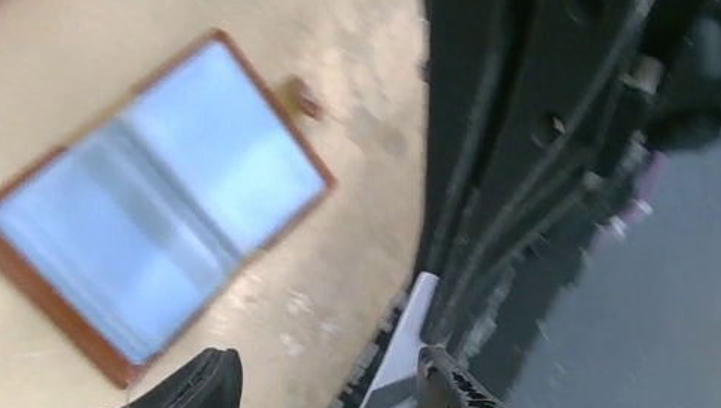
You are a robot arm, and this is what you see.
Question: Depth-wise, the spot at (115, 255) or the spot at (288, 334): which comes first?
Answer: The nearer one is the spot at (115, 255).

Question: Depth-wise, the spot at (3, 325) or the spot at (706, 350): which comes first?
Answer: The nearer one is the spot at (3, 325).

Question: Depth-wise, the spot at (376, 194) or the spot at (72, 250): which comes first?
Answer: The nearer one is the spot at (72, 250).

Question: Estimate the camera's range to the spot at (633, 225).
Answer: It's 54.7 cm away.

